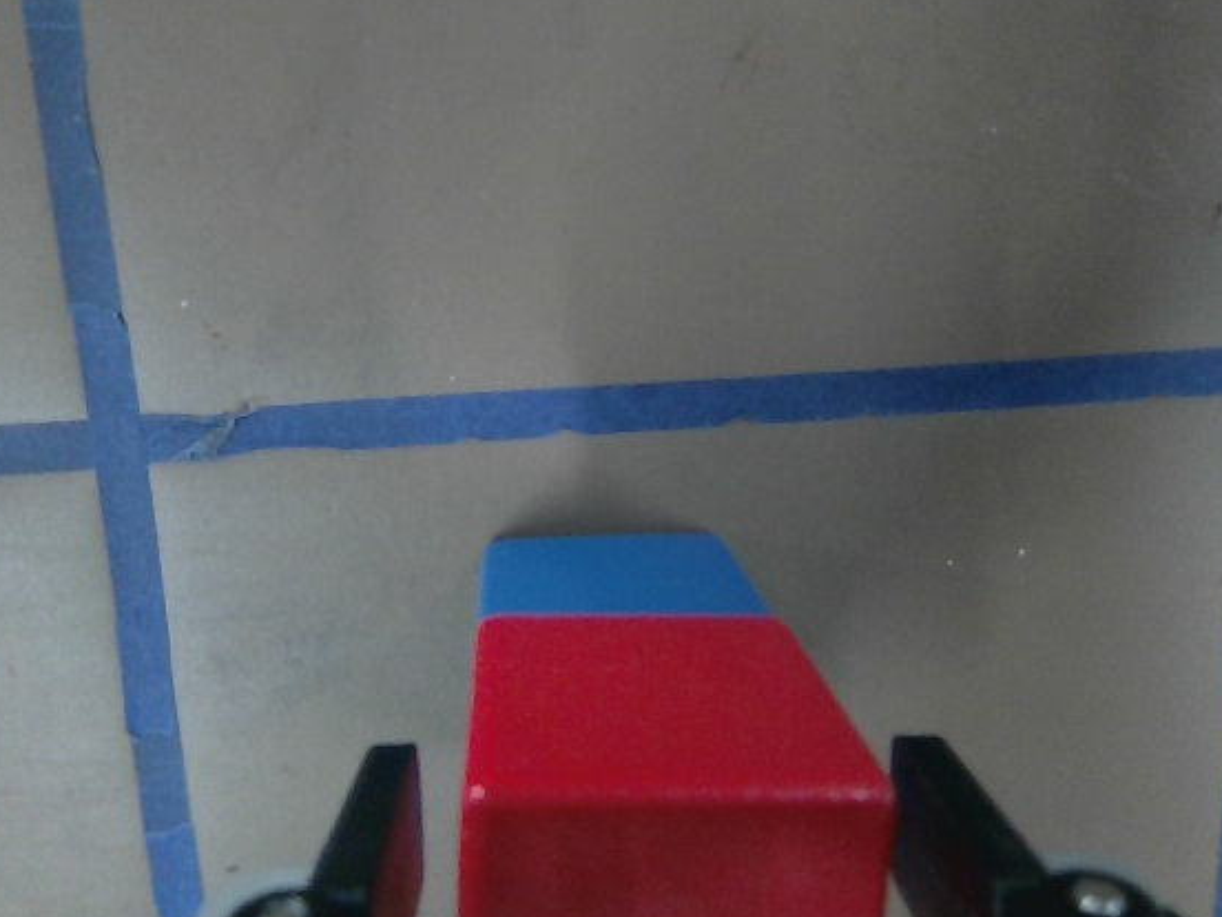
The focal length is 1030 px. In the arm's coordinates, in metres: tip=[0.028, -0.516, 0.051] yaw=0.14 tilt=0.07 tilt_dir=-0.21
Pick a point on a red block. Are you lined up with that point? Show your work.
Red block: pixel (671, 787)
Where the gripper would land: (651, 782)
Error right in the picture ≈ -0.001 m
Error up in the picture ≈ 0.015 m
Picture right, in the arm's axes = (cos(yaw), sin(yaw)) = (cos(0.14), sin(0.14)) = (0.990, 0.140)
Picture up, in the arm's axes = (-sin(yaw), cos(yaw)) = (-0.140, 0.990)
Move = error right × picture right + error up × picture up = -0.001 × (0.990, 0.140) + 0.015 × (-0.140, 0.990) = (-0.003, 0.015) m
Target = tip + move = (0.028, -0.516) + (-0.003, 0.015) = (0.025, -0.501) m
Distance to move = √((-0.003)² + 0.015²) = 0.015 m
Lined up (within 0.02 m)? 0.015 < 0.02, so yes
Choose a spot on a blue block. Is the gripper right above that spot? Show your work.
Blue block: pixel (632, 572)
Where the gripper would land: (651, 782)
Error right in the picture ≈ 0.001 m
Error up in the picture ≈ 0.023 m
Picture right, in the arm's axes = (cos(yaw), sin(yaw)) = (cos(0.14), sin(0.14)) = (0.990, 0.140)
Picture up, in the arm's axes = (-sin(yaw), cos(yaw)) = (-0.140, 0.990)
Move = error right × picture right + error up × picture up = 0.001 × (0.990, 0.140) + 0.023 × (-0.140, 0.990) = (-0.002, 0.023) m
Target = tip + move = (0.028, -0.516) + (-0.002, 0.023) = (0.026, -0.493) m
Distance to move = √((-0.002)² + 0.023²) = 0.023 m
Lined up (within 0.02 m)? 0.023 ≥ 0.02, so no
